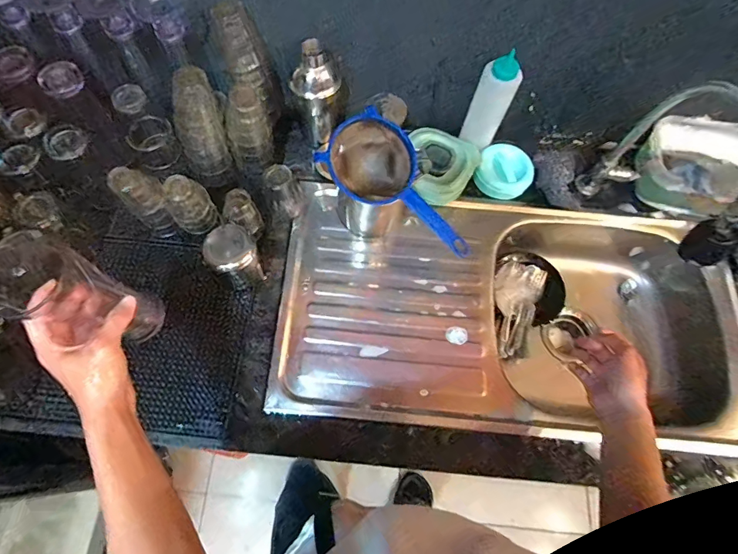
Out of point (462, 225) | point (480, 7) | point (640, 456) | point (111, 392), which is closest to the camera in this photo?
point (111, 392)

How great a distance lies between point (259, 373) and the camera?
660 mm

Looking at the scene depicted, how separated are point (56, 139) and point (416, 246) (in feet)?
1.908

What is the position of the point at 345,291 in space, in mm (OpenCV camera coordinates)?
(-40, 24, 726)

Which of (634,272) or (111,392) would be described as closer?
(111,392)

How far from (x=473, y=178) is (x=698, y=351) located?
19.22 inches

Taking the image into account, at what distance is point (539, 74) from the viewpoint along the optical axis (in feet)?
2.551

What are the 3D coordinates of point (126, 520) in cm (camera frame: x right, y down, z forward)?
(-21.1, 21.2, 37.0)

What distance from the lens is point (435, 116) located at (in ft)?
2.636

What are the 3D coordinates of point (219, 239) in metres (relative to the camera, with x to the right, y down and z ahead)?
(-0.218, -0.054, 0.626)

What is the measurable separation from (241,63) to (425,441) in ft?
2.109

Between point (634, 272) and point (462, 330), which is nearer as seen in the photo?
point (462, 330)

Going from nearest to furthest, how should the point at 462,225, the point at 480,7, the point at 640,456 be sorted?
the point at 640,456 < the point at 480,7 < the point at 462,225

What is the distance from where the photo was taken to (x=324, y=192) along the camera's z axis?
0.769 m

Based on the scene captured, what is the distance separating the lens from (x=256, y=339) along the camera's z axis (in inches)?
26.67

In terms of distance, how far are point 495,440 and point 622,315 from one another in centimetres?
42.6

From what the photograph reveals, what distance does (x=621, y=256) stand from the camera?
875mm

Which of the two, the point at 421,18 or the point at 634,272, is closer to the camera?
the point at 421,18

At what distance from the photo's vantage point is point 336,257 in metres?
0.749

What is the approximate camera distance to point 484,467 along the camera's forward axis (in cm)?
63.6

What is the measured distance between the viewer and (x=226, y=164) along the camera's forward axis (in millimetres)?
746

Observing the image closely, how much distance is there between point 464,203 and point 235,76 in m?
0.438

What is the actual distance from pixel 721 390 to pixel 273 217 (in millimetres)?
782
